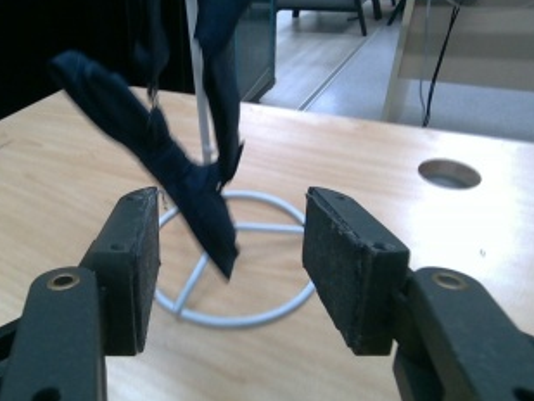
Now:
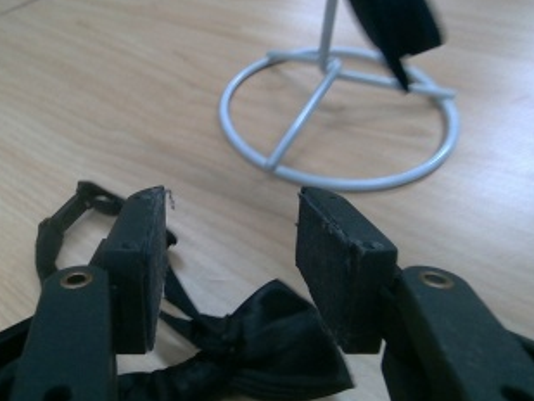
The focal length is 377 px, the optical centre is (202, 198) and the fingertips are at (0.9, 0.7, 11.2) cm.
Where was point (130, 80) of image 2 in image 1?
[67, 231]
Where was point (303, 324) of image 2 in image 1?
out of view
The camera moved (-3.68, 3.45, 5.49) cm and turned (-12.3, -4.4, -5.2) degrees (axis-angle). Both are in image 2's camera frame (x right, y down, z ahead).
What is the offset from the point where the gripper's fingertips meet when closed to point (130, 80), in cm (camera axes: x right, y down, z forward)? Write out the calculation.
Same point in image 1: (67, 231)
Lens distortion: small
Corrected for the turn = (67, 231) rotated by (12.3, 4.4, 5.2) degrees = (99, 139)
Shift in y = 139 − 80 = 59 px
Pixels from centre = 139 − 198 = -59 px
Depth = (focal length × move down − pixels from centre × move ahead) / shift = (377 × 3.45 − (-59) × 5.49) / 59 = (1300.65 − (-323.91)) / 59 = 1624.56 / 59 = 27.5 cm
Right of the camera = (x − centre x) × depth / focal length = (130 − 202) × 27.5 / 377 = -5.3 cm
Down from the camera = (y − centre y) × depth / focal length = (80 − 198) × 27.5 / 377 = -8.6 cm
From the fingertips = (right, down, depth) − fingertips = (-5.3, -8.6, 27.5) − (0.9, 0.7, 11.2) = (-6.2, -9.3, 16.3) cm
Between the fingers? no
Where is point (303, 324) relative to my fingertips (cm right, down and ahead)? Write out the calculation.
Same point in image 1: out of view, so can't triangulate
Estimated depth ≈ 13.1 cm
Right of the camera = (x − centre x) × depth / focal length = (303 − 202) × 13.1 / 377 = 3.5 cm
Down from the camera = (y − centre y) × depth / focal length = (324 − 198) × 13.1 / 377 = 4.4 cm
From the fingertips = (right, down, depth) − fingertips = (3.5, 4.4, 13.1) − (0.9, 0.7, 11.2) = (2.6, 3.7, 1.9) cm
Between the fingers? no
